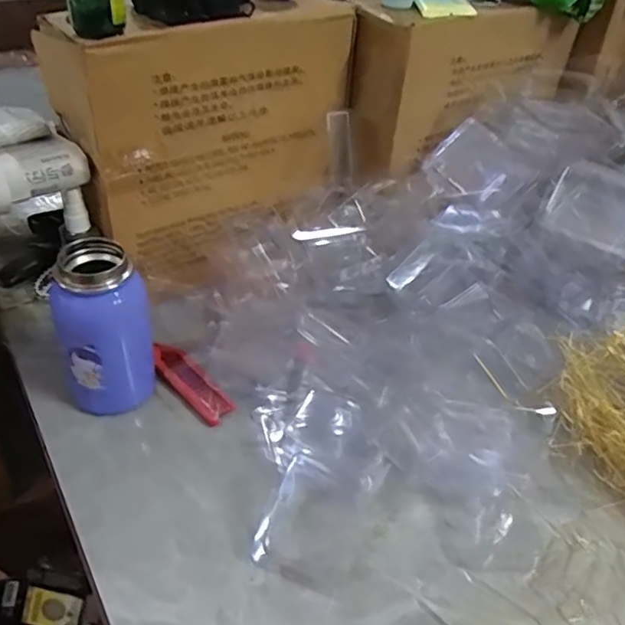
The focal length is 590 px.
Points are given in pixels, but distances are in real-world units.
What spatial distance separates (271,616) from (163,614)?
0.071 metres

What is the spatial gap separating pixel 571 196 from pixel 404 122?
0.591ft

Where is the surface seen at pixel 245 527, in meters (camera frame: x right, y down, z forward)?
(-0.050, 0.157, 0.436)

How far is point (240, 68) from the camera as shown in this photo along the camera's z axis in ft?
1.781

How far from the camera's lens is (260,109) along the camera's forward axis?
0.588 metres

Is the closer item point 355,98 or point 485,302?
point 485,302

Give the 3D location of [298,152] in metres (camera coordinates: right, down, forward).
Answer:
(-0.016, -0.176, 0.648)

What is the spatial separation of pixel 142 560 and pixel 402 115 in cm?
47.5

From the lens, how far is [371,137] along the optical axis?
628mm

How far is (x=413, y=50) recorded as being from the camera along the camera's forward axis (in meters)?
0.579

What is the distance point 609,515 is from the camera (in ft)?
1.569

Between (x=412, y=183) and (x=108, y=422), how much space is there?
38.6cm

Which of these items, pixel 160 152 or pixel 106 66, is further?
pixel 160 152

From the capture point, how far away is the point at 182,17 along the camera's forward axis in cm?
50.7

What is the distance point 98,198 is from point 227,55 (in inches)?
7.10

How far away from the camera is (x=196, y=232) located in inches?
24.55

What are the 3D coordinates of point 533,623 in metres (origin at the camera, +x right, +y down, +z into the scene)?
(0.147, 0.207, 0.410)

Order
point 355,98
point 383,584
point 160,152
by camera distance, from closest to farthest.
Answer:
point 383,584, point 160,152, point 355,98

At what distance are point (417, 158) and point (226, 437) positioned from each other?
36.6 cm

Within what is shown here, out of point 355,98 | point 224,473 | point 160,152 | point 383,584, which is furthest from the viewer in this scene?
point 355,98

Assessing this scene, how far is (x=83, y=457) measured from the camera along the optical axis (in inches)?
18.55

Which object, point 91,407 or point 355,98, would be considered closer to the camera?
point 91,407

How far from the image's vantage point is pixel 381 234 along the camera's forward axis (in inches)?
23.60
